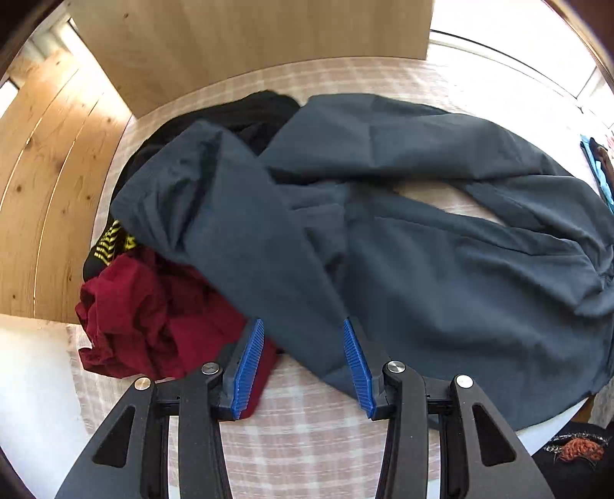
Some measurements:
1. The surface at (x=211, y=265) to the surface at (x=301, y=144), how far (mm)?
roughly 129 millimeters
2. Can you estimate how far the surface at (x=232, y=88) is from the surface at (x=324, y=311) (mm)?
roughly 336 millimeters
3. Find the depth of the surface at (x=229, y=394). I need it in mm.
roughly 63 millimeters
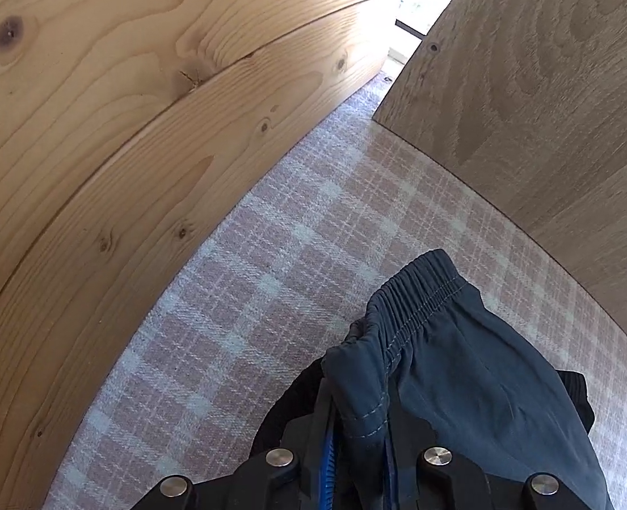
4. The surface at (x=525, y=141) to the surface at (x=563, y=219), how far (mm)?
roughly 82 millimeters
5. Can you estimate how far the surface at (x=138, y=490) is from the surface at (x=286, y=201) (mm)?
roughly 192 millimeters
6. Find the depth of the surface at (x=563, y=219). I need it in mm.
roughly 241 millimeters
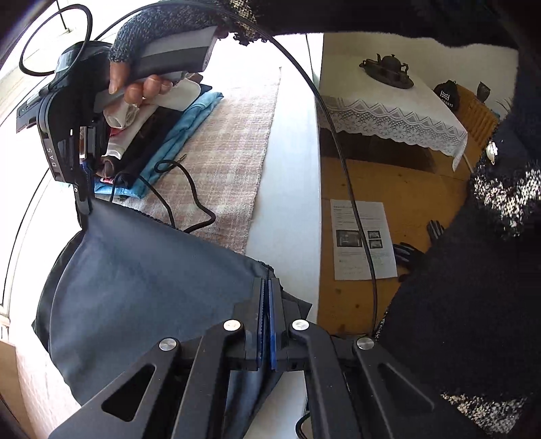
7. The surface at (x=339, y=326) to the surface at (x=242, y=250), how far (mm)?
roughly 499 millimeters
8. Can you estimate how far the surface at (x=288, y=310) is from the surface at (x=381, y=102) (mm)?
roughly 816 millimeters
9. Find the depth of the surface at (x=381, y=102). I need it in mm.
roughly 580 millimeters
